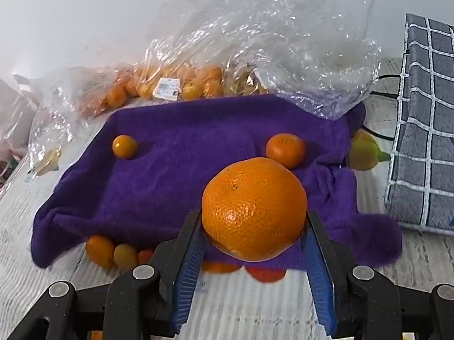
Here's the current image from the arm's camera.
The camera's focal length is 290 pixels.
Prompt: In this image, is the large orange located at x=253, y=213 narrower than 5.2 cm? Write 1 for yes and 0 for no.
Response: 1

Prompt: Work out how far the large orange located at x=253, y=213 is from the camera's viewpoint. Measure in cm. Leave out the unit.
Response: 9.7

